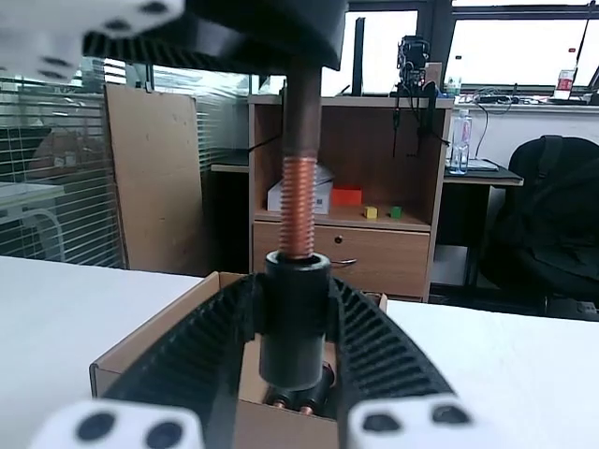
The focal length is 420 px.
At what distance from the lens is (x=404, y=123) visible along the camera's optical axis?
1084 millimetres

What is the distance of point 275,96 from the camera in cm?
94.4

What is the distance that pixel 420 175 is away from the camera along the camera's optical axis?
1089 millimetres

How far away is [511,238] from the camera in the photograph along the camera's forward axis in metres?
1.304

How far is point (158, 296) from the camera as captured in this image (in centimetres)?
41.8

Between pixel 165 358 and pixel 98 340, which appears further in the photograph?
pixel 98 340

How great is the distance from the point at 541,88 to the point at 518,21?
25.0cm

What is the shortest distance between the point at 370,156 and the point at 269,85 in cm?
57.3

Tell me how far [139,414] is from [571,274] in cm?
129.4

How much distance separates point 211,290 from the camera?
0.348 m

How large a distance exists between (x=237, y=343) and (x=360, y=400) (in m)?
0.035

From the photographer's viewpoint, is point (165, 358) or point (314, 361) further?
point (314, 361)

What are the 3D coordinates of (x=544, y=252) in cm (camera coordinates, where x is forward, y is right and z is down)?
(123.6, 71.8, 9.8)

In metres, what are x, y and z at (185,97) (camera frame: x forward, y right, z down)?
(1.085, -0.283, -0.308)

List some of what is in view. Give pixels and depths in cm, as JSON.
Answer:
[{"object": "black sleeve", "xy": [297, 341], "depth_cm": 12.3}]

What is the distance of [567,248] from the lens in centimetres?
124.9

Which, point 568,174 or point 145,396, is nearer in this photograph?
point 145,396

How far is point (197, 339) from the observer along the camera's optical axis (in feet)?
0.329
